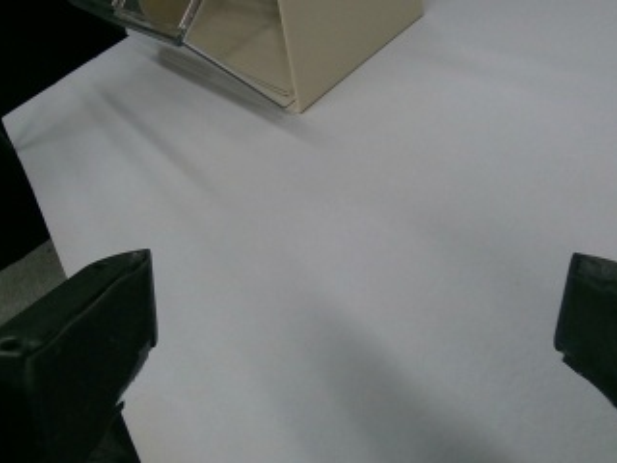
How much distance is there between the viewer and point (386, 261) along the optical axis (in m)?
0.188

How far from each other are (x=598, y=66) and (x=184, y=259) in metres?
0.246

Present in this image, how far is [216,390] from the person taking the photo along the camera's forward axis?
0.583 ft

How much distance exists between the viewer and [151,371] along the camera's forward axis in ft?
0.642

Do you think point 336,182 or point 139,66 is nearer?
point 336,182

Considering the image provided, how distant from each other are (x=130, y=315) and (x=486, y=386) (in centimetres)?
12.2

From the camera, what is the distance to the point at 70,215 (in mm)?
306

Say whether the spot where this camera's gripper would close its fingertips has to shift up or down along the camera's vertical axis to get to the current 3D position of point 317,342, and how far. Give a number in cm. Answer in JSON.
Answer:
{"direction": "down", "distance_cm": 4.0}

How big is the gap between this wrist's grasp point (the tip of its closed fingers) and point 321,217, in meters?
0.108

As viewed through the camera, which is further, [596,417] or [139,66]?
[139,66]

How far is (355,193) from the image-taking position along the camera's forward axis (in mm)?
221

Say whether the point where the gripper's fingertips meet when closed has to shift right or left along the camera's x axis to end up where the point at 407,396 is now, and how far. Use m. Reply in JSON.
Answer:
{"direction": "right", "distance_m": 0.026}

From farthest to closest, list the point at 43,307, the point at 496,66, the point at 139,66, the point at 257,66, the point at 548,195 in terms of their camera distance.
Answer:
the point at 139,66 > the point at 257,66 > the point at 496,66 > the point at 548,195 > the point at 43,307

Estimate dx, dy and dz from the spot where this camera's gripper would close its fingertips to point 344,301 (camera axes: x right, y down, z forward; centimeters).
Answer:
(0.6, 2.4, 7.1)

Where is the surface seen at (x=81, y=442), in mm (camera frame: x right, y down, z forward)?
(-32, 29, 58)

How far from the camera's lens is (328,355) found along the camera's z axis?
170mm

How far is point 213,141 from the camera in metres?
0.302

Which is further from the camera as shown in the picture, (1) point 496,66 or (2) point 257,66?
(2) point 257,66

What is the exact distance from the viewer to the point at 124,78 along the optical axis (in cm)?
44.0

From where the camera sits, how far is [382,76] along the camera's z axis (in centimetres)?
27.8

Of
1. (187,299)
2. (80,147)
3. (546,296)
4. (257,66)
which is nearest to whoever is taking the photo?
(546,296)

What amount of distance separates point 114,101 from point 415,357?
385mm

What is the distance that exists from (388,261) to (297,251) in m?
0.047

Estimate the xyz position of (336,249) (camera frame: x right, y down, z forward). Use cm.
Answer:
(1.4, 0.9, 20.2)

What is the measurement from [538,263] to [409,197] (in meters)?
0.066

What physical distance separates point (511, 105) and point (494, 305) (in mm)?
121

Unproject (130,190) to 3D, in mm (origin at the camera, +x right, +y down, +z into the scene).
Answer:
(-128, -30, 300)
